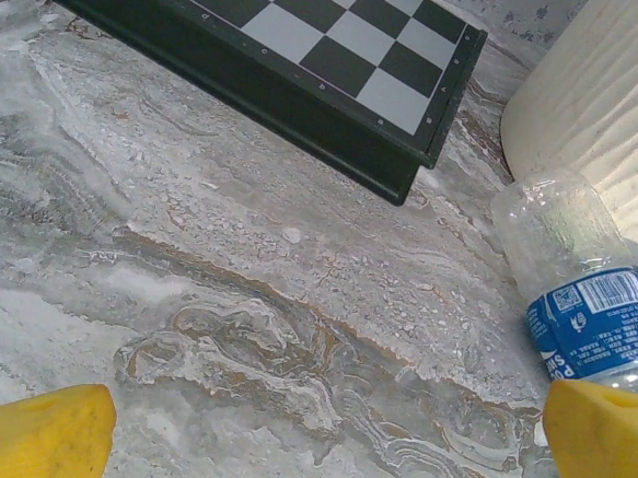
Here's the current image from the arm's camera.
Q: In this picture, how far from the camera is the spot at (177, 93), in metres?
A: 0.267 m
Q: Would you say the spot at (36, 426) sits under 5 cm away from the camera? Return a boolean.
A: false
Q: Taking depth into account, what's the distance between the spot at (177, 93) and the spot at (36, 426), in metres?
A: 0.234 m
